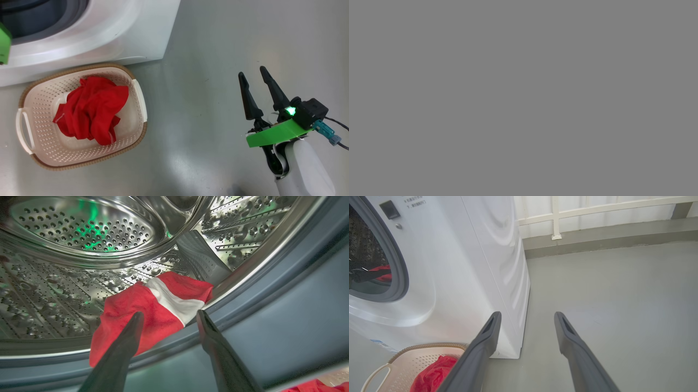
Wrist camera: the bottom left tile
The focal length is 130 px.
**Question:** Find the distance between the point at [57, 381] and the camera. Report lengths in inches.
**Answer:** The camera is 4.6 in from the point at [57, 381].

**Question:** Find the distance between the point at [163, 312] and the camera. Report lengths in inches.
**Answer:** The camera is 4.8 in from the point at [163, 312].

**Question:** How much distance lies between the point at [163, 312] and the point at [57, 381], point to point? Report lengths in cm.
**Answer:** 11.8 cm or so.

